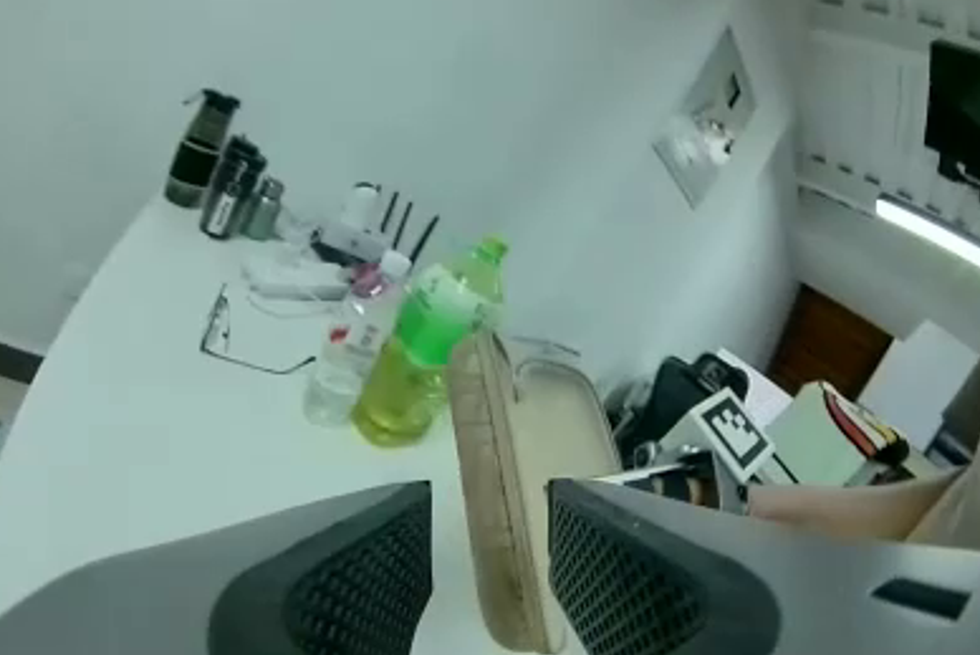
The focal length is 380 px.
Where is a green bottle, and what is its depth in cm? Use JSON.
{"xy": [450, 302], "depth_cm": 41.7}
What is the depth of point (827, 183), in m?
2.44
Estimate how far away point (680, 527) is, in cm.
7.3
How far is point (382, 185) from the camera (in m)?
1.05
